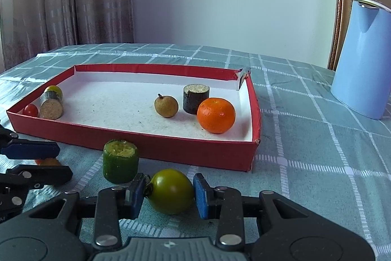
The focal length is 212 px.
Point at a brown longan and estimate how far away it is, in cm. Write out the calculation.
Pixel: (166, 107)
Endpoints: (154, 103), (178, 109)
Span in pixels = √((178 - 154)² + (109 - 103)²) = 25 px
True span ≈ 3.1 cm
Depth = focal length · true span / span in pixels = 212 · 3.1 / 25 = 26.3 cm
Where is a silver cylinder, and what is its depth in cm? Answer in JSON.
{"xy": [52, 104], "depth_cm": 25.3}
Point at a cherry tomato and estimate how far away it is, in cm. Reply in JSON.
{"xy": [30, 110], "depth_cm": 25.6}
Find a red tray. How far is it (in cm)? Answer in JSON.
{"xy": [129, 137], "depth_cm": 18.8}
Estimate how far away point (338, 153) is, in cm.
19.6
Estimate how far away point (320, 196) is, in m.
0.152
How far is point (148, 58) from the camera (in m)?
0.498
